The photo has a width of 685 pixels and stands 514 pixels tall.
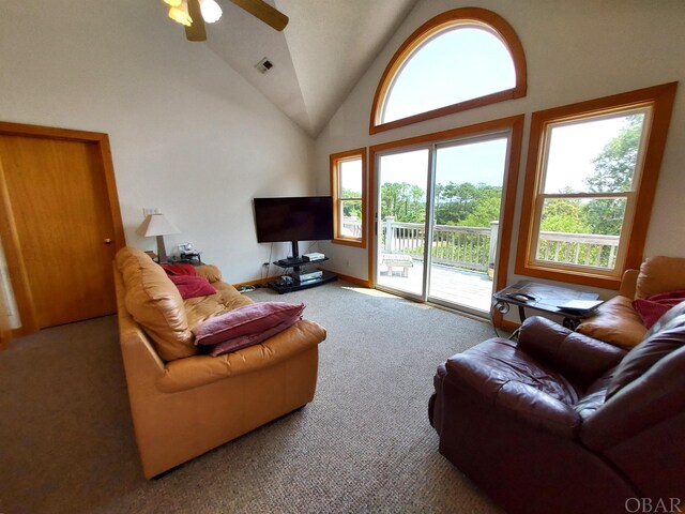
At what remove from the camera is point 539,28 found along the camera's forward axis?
2301 millimetres

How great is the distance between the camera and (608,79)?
6.74ft

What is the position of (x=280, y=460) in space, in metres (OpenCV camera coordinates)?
(-0.32, 1.06, 1.40)

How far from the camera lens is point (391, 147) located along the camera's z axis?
3555 mm

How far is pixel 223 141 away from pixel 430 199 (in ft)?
9.59

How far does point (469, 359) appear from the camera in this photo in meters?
1.24

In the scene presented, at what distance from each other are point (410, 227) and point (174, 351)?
4.26 m

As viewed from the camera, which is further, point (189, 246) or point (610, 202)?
point (189, 246)

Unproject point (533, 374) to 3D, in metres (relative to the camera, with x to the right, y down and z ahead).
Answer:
(0.96, 0.59, 1.35)

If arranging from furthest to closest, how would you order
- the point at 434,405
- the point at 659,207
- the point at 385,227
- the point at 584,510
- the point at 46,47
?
the point at 385,227 > the point at 46,47 > the point at 659,207 > the point at 434,405 > the point at 584,510

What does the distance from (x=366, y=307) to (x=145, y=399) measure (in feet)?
8.35

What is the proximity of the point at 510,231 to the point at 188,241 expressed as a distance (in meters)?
3.89

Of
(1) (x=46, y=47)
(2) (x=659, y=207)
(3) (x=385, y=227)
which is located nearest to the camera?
(2) (x=659, y=207)

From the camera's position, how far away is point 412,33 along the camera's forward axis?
3.10 m

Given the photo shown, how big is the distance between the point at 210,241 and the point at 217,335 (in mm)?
2885

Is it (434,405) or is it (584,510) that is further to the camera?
(434,405)

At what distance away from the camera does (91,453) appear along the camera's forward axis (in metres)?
1.47

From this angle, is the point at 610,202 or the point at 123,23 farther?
the point at 123,23

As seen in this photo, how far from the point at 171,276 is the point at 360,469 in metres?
2.37

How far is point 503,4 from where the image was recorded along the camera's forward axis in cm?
245

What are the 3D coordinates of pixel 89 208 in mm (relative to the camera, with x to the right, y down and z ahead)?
(-2869, -552, 3062)

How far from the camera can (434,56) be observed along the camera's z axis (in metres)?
3.11

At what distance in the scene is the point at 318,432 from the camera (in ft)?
5.19
